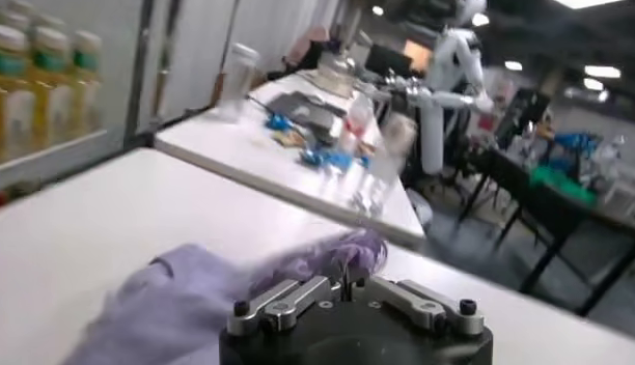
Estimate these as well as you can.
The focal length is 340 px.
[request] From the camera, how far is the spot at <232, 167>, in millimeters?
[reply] 682mm.
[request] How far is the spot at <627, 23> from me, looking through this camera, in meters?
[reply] 5.501m.
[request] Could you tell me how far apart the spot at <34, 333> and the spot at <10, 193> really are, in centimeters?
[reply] 39.3cm.
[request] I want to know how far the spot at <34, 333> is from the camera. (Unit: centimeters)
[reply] 27.0cm.
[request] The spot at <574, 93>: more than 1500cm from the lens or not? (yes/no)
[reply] No.
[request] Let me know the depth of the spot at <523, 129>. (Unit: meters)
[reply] 5.528m.
